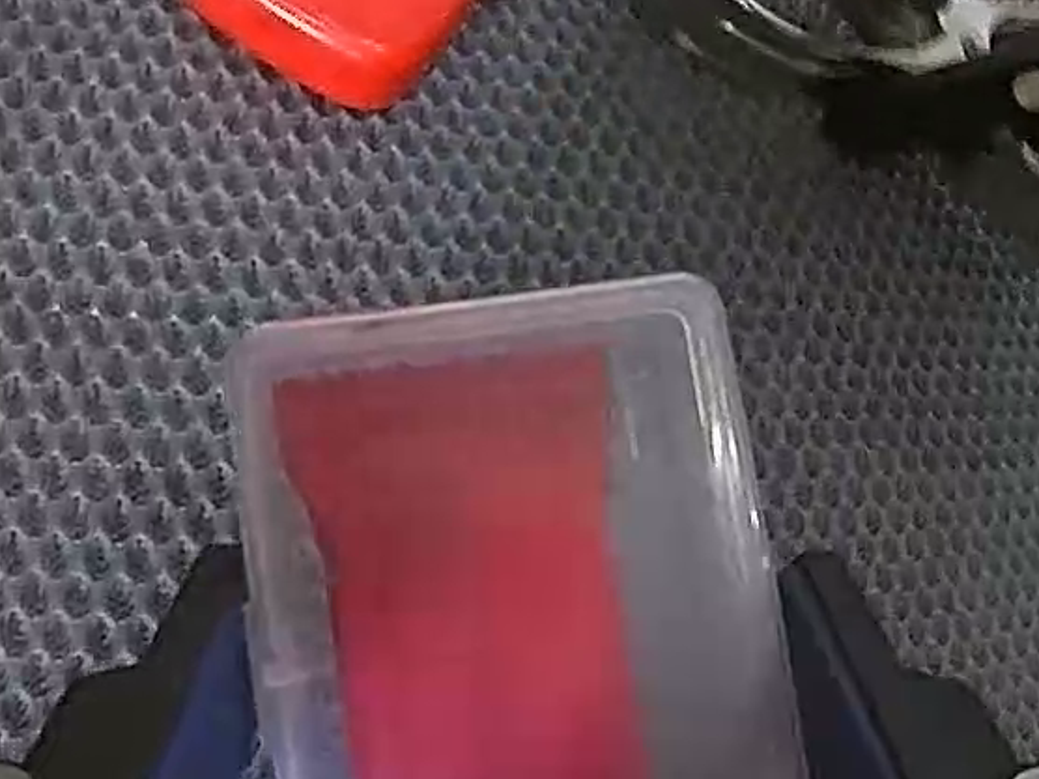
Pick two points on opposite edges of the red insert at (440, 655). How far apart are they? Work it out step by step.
Actual size ≈ 2.9 cm
Opposite edges: (339, 673), (622, 623)
Apparent size = √((622 − 339)² + (673 − 623)²) = 287 px
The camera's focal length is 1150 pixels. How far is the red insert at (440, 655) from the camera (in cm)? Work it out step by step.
Depth = focal length × actual size / apparent size = 1150 × 2.9 / 287 = 11.6 cm
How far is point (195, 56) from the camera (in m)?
0.184
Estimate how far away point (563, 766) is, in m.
0.108
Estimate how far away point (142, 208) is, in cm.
17.1
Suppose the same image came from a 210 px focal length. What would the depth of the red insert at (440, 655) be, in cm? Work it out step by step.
Depth = focal length × actual size / apparent size = 210 × 2.9 / 287 = 2.1 cm
